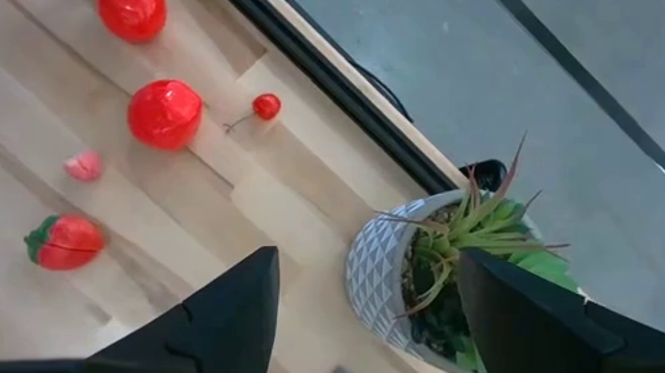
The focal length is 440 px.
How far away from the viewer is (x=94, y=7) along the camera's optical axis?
38.6 centimetres

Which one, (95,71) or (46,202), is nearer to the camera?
(46,202)

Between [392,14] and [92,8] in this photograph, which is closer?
[92,8]

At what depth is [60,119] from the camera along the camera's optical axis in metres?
0.366

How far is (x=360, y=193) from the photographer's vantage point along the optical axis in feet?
1.394

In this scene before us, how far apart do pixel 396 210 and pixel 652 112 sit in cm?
183.4

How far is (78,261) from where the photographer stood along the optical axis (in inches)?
13.15

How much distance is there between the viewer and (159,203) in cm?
37.7

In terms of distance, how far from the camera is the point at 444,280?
0.267 metres

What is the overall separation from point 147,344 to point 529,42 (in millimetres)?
1775

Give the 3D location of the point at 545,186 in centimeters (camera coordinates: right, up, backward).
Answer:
(73.9, 0.0, -149.6)

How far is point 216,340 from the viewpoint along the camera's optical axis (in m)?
0.062

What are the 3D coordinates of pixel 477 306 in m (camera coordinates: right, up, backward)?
(0.032, -0.027, -0.095)

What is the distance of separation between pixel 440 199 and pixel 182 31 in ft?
0.918

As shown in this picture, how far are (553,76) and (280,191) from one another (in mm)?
1516

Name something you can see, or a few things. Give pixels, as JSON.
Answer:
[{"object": "potted plant", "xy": [450, 273]}]

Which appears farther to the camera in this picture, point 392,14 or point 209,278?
point 392,14

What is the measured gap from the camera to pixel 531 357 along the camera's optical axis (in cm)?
7.5
